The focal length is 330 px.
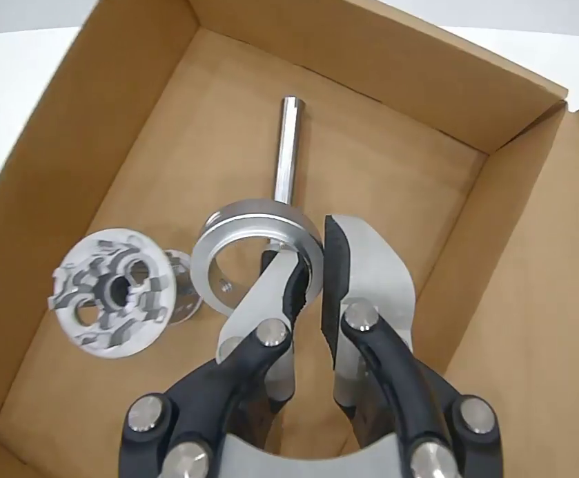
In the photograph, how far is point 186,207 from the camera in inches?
7.94

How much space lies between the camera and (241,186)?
0.642ft

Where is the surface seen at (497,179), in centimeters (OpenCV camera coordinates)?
(10.0, -2.8, 14.8)

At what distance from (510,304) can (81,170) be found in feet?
0.712

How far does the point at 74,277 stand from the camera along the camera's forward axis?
15.2cm

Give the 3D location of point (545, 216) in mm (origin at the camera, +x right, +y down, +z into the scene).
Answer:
(94, -7, 111)

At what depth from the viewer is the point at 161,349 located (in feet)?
0.662

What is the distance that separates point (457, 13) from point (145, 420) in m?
0.896

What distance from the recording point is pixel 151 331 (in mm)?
149

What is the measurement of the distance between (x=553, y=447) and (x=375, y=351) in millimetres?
92

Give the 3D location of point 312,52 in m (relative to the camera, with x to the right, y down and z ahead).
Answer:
(0.011, -0.100, 0.172)

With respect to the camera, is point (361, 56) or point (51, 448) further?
point (51, 448)

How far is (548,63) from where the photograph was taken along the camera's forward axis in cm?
17.0

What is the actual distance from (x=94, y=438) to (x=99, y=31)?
22.2 cm

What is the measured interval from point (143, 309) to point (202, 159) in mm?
93

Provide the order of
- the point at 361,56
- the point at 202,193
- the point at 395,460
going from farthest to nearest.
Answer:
the point at 202,193, the point at 361,56, the point at 395,460

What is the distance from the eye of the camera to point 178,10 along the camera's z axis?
7.23 inches

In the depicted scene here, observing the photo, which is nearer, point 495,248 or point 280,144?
point 495,248

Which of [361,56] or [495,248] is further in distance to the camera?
[361,56]

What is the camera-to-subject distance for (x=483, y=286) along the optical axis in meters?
0.116

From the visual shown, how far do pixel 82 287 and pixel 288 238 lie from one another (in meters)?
0.097

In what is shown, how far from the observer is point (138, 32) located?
0.565 ft

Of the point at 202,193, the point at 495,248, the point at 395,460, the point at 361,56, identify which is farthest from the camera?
the point at 202,193
